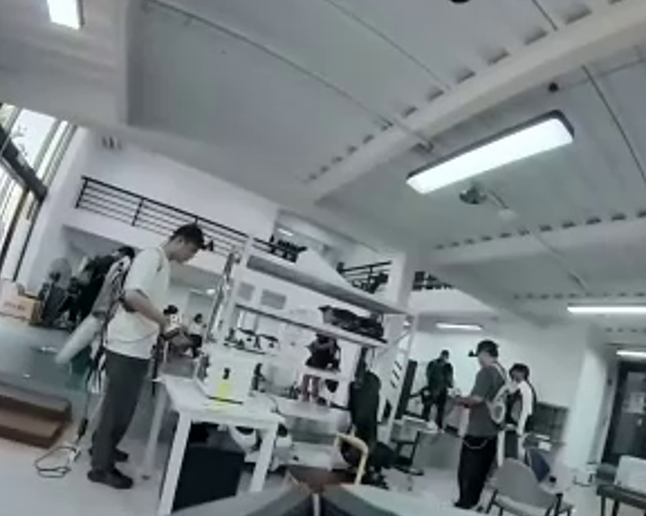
Q1. Looking at this photo, what's the depth of the spot at pixel (x=566, y=79)?
A. 3.50 meters B. 1.51 meters C. 2.30 meters
A1. B

Q2. Looking at this photo, what's the depth of the spot at pixel (x=573, y=330)?
A. 9.53 meters B. 6.24 meters C. 4.08 meters D. 2.67 meters
A2. C

Q3. Looking at this photo, what's the depth of the spot at pixel (x=503, y=45)?
A. 0.59 meters B. 1.50 meters C. 0.37 meters D. 0.94 meters
A3. B

Q4. Looking at this photo, what's the depth of the spot at pixel (x=436, y=232)?
A. 3.72 meters B. 2.05 meters
A4. A

Q5. Looking at this photo, what's the depth of the spot at pixel (x=272, y=434)?
A. 1.05 meters B. 1.54 meters
A5. B

Q6. Looking at this photo, what's the depth of the spot at pixel (x=111, y=104)?
A. 11.71 meters B. 2.53 meters C. 5.45 meters
A6. B

Q7. Find the depth of the spot at pixel (x=413, y=111).
A. 2.14 meters B. 1.50 meters
A7. A

